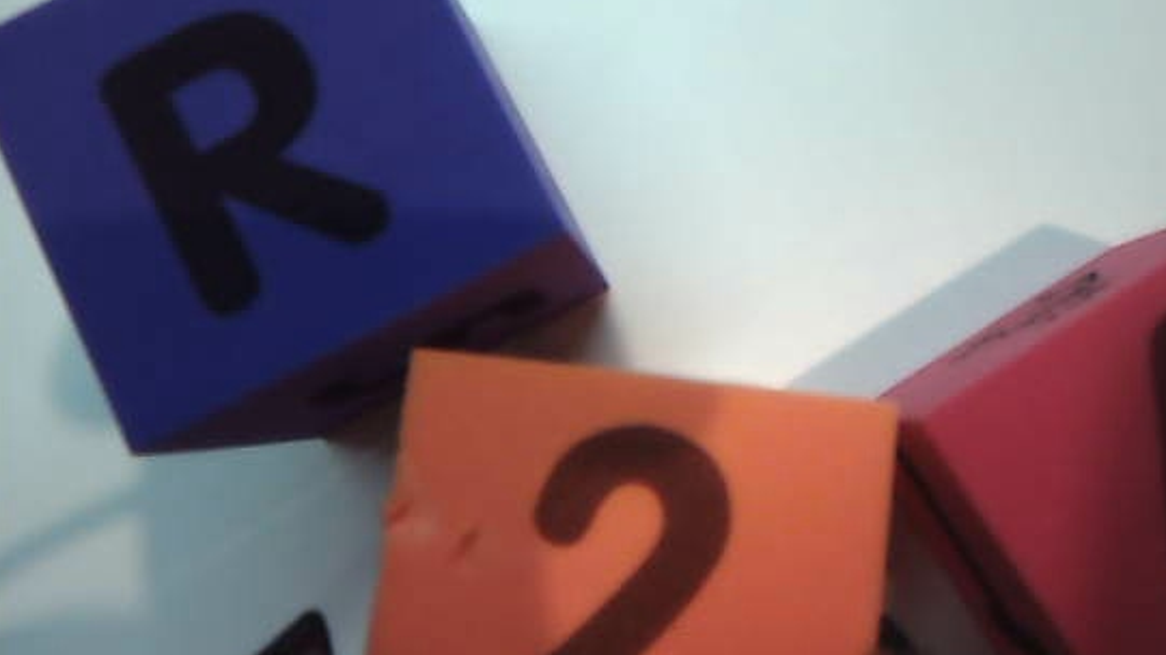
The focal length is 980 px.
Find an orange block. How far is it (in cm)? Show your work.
Position in the image: (632, 580)
Opposite edges: (385, 562), (877, 615)
Size in the image = sqrt((877 - 385)^2 + (615 - 562)^2) = 495 px
Actual size ≈ 4.9 cm
Distance = focal length * actual size / size in the image = 980 * 4.9 / 495 = 9.7 cm
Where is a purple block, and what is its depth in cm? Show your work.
Position in the image: (287, 184)
Opposite edges: (58, 280), (488, 65)
Size in the image = sqrt((488 - 58)^2 + (280 - 65)^2) = 481 px
Actual size ≈ 5.0 cm
Distance = focal length * actual size / size in the image = 980 * 5.0 / 481 = 10.2 cm
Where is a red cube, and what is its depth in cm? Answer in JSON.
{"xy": [1134, 453], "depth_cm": 10.0}
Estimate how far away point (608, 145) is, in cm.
15.6
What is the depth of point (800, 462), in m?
0.10
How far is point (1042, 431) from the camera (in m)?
0.10
